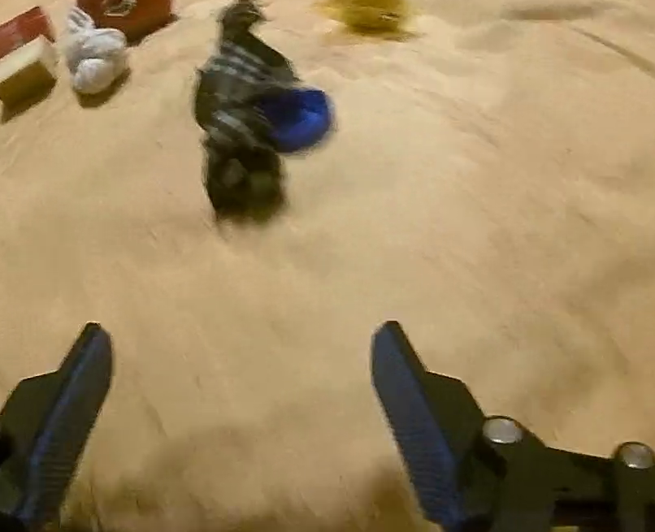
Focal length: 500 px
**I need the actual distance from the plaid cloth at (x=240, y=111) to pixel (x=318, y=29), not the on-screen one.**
About 0.13 m.

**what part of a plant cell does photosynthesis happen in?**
the chloroplast

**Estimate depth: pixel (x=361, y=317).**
About 0.19 m.

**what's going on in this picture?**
a gripper with two dark fingers is open over a tan fabric surface, with a bunched-up dark patterned cloth, a blue object and a few other small items further back.

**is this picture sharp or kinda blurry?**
it's kinda blurry, especially around the objects near the top.

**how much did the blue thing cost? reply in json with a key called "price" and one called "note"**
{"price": null, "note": "can't tell the price from a photo"}

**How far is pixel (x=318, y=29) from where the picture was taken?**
About 0.32 m.

